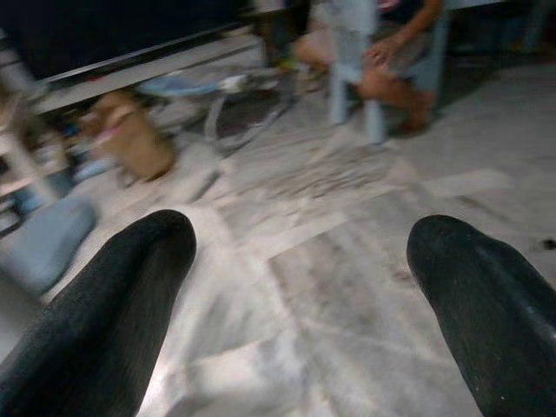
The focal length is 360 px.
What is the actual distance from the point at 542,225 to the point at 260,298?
2.779 feet

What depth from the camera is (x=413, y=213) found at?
45.31 inches

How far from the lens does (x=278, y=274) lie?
105.3 cm

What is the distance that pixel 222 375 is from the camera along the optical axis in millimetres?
857

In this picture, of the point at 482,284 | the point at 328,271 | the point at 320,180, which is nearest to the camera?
the point at 482,284

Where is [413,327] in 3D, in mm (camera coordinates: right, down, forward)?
(328, 296, 875)

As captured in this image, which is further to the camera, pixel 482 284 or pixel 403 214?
pixel 403 214

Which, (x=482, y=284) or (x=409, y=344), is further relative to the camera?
(x=409, y=344)

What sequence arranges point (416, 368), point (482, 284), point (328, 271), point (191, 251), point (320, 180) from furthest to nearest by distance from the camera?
point (320, 180)
point (328, 271)
point (416, 368)
point (191, 251)
point (482, 284)

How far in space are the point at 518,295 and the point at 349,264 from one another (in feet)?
3.279

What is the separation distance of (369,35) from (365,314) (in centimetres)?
93.7

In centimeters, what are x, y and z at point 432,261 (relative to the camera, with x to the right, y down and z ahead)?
(3.9, 1.4, 9.1)

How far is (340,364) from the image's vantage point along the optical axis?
836 mm

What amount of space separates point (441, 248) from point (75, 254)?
1.412 metres

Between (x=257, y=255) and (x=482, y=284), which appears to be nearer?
(x=482, y=284)

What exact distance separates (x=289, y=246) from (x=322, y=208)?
0.201 metres

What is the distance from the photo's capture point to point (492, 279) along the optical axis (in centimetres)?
6.8

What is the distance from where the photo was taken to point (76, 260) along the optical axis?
4.060ft

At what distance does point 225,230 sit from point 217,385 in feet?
1.702

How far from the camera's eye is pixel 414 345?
2.765ft

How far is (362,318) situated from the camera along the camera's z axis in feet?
2.983

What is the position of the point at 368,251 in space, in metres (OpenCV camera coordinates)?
(0.262, 0.132, 1.062)

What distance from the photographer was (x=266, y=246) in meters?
1.142
